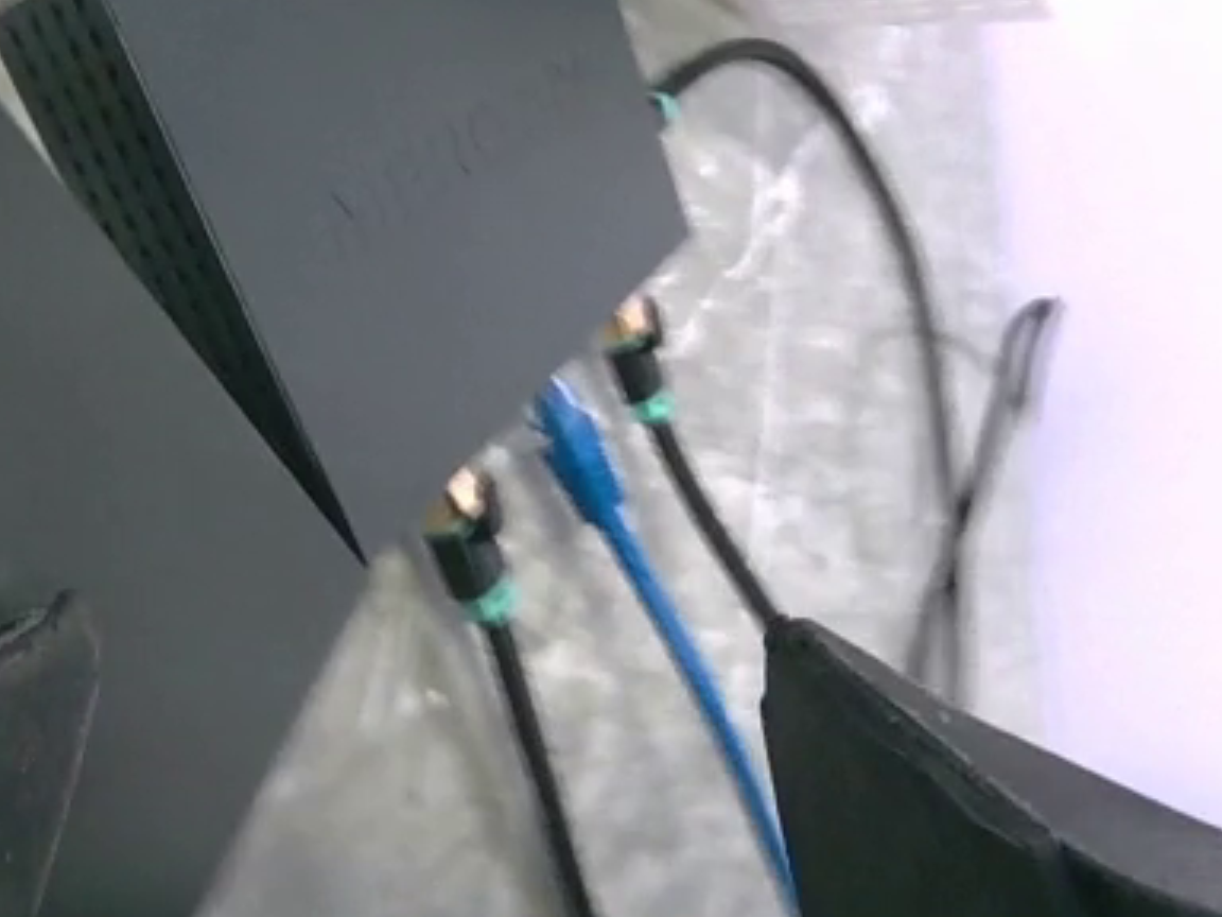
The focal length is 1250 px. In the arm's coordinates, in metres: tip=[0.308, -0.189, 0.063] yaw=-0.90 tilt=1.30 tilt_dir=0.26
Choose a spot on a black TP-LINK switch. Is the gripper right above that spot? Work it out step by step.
Black TP-LINK switch: pixel (354, 116)
Spot straight below the gripper: (230, 646)
Error right in the picture ≈ 0.023 m
Error up in the picture ≈ 0.087 m
Picture right, in the arm's axes = (cos(yaw), sin(yaw)) = (cos(-0.90), sin(-0.90)) = (0.622, -0.783)
Picture up, in the arm's axes = (-sin(yaw), cos(yaw)) = (0.783, 0.622)
Move = error right × picture right + error up × picture up = 0.023 × (0.622, -0.783) + 0.087 × (0.783, 0.622) = (0.082, 0.036) m
New position = tip + move = (0.308, -0.189) + (0.082, 0.036) = (0.390, -0.153) m
Length of the move = √(0.082² + 0.036²) = 0.090 m
Lined up (within 0.02 m)? 0.090 ≥ 0.02, so no
